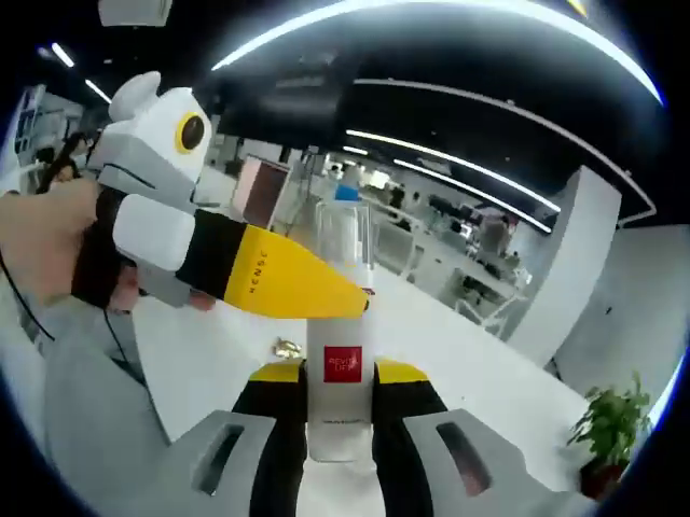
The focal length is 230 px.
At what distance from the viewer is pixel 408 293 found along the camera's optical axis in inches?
42.01

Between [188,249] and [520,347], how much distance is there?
317.7 centimetres

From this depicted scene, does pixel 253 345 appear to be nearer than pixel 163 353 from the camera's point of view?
No

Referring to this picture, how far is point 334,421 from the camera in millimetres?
81

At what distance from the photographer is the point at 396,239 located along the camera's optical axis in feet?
6.923

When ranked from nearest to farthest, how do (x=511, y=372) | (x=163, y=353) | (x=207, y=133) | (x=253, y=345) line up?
(x=207, y=133) < (x=163, y=353) < (x=253, y=345) < (x=511, y=372)

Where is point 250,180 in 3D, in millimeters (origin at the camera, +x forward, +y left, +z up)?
(737, 322, 284)

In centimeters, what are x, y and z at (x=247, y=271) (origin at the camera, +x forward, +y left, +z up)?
(6.7, 2.9, -0.4)

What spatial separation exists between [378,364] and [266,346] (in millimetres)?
465

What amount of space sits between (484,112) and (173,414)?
12.935 ft

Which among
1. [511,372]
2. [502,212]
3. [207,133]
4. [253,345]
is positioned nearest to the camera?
[207,133]

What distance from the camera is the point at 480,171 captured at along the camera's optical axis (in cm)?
373.4

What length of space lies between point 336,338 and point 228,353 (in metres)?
0.448

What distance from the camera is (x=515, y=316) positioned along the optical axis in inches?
83.29

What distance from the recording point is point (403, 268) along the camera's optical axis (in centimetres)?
205.8

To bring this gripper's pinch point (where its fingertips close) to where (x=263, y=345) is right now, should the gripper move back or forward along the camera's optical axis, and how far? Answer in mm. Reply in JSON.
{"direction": "forward", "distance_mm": 363}

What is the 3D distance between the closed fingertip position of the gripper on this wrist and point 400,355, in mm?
561

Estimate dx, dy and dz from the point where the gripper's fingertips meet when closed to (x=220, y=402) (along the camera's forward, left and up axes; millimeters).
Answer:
(183, 228, -201)

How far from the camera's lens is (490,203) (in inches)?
165.04

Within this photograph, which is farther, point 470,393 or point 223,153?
point 223,153

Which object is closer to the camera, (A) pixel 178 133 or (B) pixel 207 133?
(A) pixel 178 133

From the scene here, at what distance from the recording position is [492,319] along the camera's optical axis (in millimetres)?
1550

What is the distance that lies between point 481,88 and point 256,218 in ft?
9.375

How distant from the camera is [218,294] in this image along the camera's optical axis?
0.066m

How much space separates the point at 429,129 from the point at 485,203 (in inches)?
82.03

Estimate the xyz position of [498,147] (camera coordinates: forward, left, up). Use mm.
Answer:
(2801, -2634, 1893)

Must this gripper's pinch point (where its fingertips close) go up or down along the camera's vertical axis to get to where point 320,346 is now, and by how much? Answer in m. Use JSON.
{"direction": "up", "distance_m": 0.020}
